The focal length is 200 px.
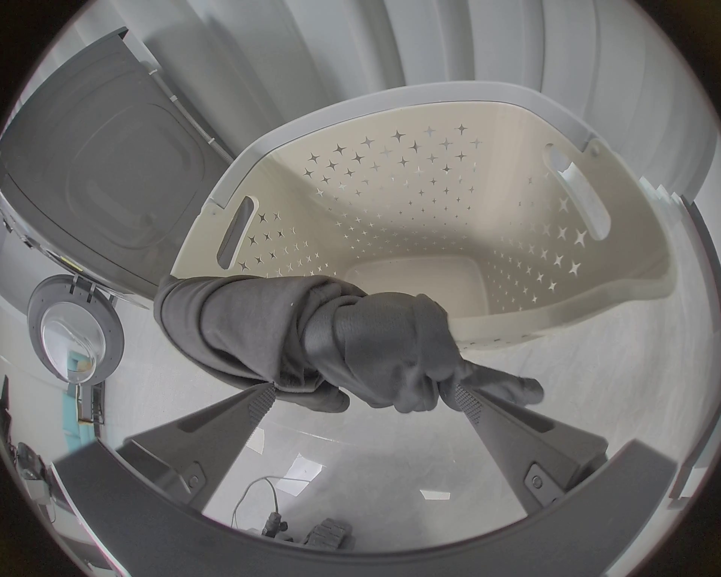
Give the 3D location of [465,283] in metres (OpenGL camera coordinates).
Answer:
(0.229, 0.010, -0.396)

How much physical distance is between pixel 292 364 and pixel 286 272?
23.0 centimetres

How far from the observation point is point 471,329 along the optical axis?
0.09 meters

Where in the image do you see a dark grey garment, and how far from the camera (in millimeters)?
(337, 337), 99 millimeters

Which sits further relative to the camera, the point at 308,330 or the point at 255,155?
the point at 255,155

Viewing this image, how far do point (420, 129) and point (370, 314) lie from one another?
0.24 m

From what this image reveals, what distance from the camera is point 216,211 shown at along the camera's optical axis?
190 mm

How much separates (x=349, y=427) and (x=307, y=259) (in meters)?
0.36

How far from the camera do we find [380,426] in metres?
0.34

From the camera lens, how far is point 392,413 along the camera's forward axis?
1.137ft

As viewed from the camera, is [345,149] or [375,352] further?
[345,149]

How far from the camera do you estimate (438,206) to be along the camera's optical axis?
1.005ft

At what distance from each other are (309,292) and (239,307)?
45 mm

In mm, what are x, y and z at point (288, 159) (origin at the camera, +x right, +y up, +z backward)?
(-107, 189, -244)

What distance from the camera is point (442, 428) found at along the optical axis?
1.006 ft

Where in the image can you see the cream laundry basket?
(420,97)

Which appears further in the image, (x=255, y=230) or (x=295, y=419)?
(x=295, y=419)

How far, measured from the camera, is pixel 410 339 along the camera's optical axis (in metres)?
0.09

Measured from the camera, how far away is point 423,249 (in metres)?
0.43
